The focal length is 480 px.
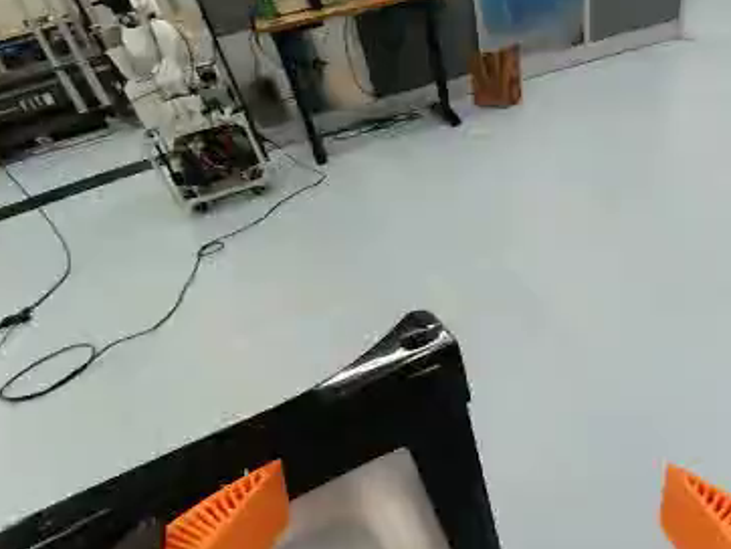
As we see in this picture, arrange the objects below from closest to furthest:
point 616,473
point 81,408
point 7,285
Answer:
point 616,473 < point 81,408 < point 7,285

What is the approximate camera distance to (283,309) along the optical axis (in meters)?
1.89

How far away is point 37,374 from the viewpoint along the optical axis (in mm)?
1967

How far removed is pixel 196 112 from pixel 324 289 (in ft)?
4.58

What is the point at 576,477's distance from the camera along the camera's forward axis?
91.5 centimetres

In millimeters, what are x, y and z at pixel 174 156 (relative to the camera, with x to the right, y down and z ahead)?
(-939, -571, 2920)

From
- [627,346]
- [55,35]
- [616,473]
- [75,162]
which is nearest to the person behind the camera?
[616,473]

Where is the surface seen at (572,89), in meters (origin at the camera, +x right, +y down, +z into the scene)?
(1.406, -1.252, 3.325)

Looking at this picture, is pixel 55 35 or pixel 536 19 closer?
pixel 536 19

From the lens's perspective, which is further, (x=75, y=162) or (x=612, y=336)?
(x=75, y=162)

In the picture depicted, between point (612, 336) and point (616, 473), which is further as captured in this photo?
point (612, 336)

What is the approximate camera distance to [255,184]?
2961 mm

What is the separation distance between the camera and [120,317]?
2.17 metres

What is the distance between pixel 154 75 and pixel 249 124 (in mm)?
451

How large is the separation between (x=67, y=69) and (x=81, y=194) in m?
1.92

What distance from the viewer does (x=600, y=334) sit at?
1277 mm

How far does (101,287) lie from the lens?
2.46 metres

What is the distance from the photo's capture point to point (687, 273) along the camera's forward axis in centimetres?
139.0

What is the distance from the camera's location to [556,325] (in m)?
1.36

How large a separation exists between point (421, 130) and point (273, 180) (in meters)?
0.98

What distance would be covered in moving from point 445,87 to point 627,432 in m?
2.77

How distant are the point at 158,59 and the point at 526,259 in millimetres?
1970

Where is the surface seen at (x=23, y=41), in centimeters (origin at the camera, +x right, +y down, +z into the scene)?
(-316.1, -213.8, 583.9)
